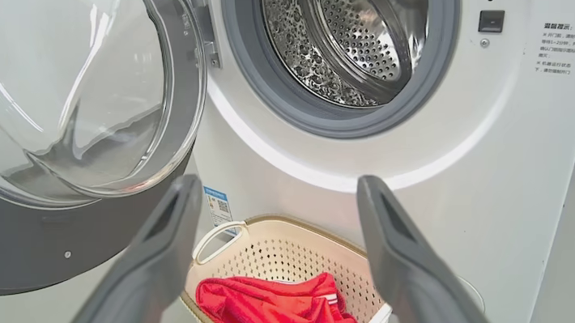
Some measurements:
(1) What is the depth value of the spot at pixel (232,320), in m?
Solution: I'd say 0.559 m.
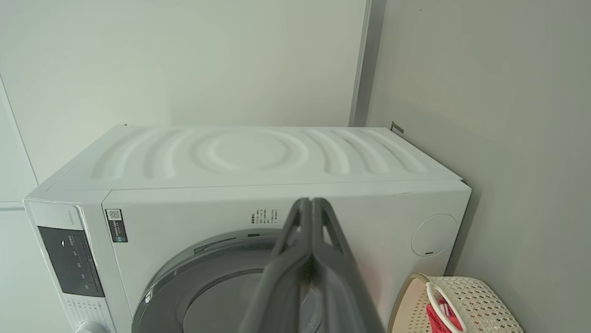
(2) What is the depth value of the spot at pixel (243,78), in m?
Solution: I'd say 1.049 m.
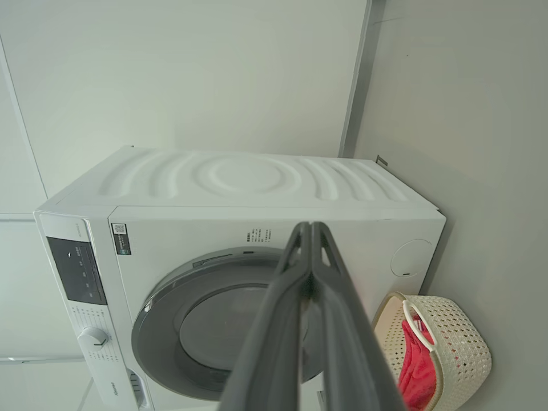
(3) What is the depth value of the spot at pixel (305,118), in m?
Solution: I'd say 1.075 m.
